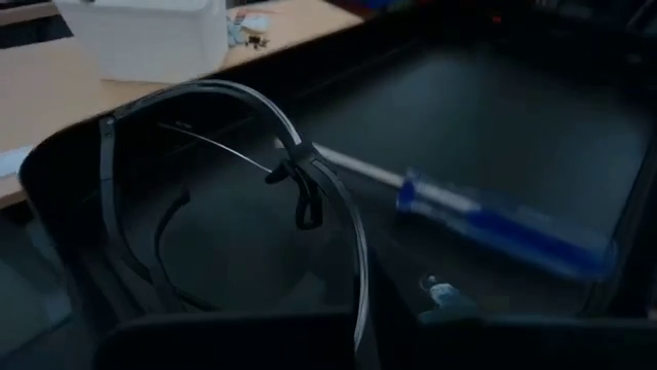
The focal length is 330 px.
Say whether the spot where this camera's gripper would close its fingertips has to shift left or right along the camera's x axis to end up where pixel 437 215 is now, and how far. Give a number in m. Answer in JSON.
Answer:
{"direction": "right", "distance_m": 0.043}

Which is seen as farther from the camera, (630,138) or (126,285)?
(630,138)

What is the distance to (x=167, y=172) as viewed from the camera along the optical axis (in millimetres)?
197

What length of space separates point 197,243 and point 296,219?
50 mm

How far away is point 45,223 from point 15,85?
113.2cm

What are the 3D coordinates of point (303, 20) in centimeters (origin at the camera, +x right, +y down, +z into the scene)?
(-11.6, -71.2, 140.1)

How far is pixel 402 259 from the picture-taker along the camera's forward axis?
0.268ft

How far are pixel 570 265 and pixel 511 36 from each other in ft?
0.968

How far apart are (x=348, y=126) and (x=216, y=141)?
91 mm

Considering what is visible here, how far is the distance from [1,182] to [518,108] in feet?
3.032

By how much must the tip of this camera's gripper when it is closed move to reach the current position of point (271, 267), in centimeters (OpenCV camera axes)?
(-3.7, 1.8, 4.3)

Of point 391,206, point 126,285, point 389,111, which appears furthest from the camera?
point 389,111

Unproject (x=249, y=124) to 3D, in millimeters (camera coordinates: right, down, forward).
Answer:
(-57, -44, 233)

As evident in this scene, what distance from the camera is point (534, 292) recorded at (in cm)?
14.4

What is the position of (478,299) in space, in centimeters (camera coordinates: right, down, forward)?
(6.3, 4.7, 14.1)

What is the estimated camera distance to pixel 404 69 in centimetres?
30.4

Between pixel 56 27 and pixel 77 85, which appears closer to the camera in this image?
pixel 77 85

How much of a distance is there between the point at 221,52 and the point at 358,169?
3.300 feet

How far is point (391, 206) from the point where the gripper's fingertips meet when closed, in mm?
76

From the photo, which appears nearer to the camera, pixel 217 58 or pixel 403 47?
pixel 403 47

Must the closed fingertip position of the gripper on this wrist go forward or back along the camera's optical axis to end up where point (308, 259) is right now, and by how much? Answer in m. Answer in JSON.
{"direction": "forward", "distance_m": 0.046}

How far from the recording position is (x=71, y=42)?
3.675 feet

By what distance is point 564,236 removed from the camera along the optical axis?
0.142 metres

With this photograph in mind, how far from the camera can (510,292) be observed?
14.3 cm

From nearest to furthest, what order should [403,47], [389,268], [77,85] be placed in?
[389,268], [403,47], [77,85]

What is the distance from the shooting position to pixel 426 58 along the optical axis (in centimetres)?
32.4

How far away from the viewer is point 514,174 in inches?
8.10
